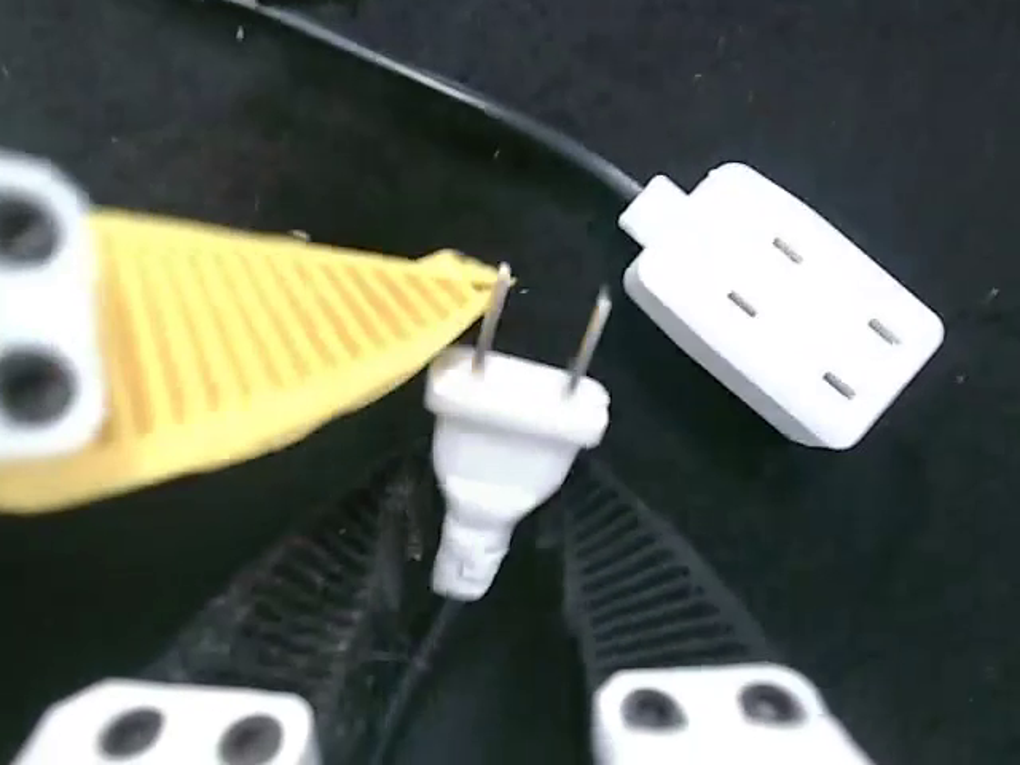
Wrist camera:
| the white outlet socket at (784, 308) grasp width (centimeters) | 3.2 |
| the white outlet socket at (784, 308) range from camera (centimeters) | 12.6 |
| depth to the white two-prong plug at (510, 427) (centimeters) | 10.3 |
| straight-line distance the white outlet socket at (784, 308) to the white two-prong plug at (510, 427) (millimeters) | 57 |
